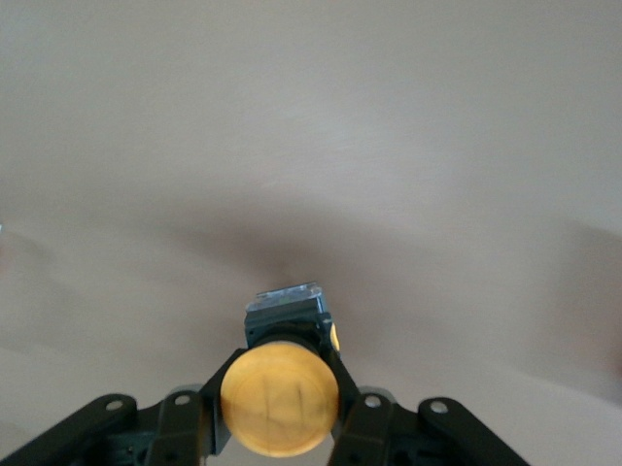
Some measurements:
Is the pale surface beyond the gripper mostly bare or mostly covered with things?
The pale surface is mostly bare.
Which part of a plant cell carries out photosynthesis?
The chloroplast
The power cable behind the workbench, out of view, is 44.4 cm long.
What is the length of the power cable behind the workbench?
The power cable is 44.4 cm long.
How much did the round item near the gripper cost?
Can't tell from the photo.
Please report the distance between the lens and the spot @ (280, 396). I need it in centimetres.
11.9 cm
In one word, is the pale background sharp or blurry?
Blurry
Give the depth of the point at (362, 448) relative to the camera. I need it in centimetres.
8.7 cm
